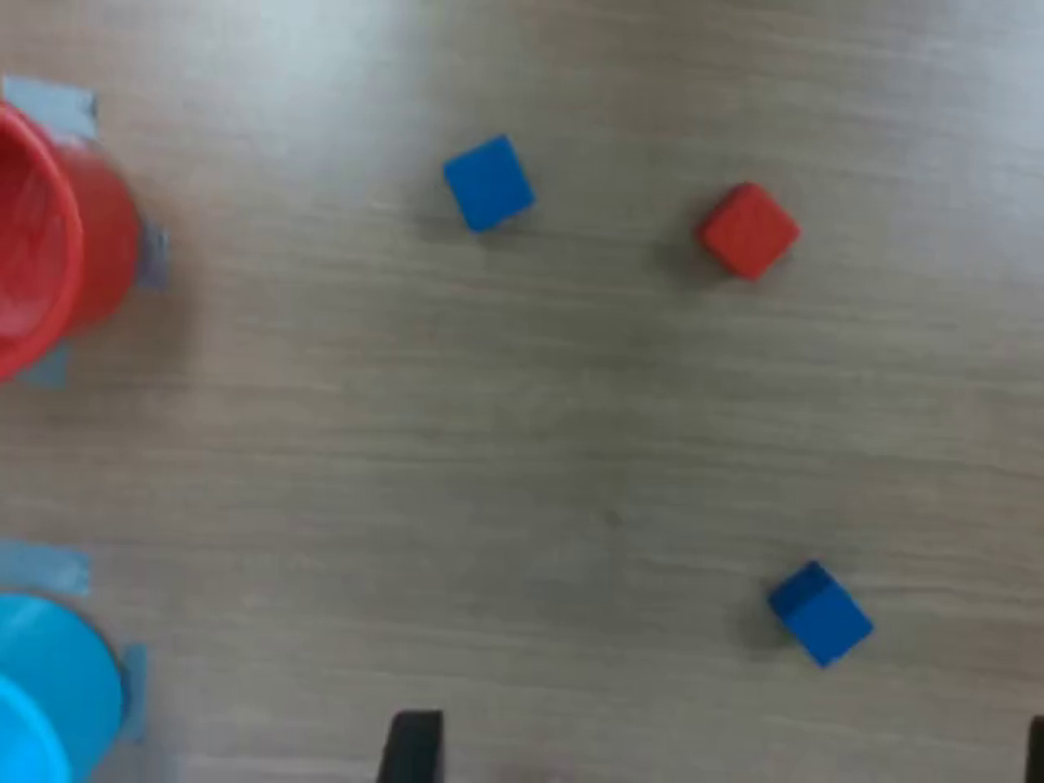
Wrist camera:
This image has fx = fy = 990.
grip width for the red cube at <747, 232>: 2.7 centimeters
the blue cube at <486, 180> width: 2.5 centimeters
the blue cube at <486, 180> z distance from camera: 34.7 centimeters
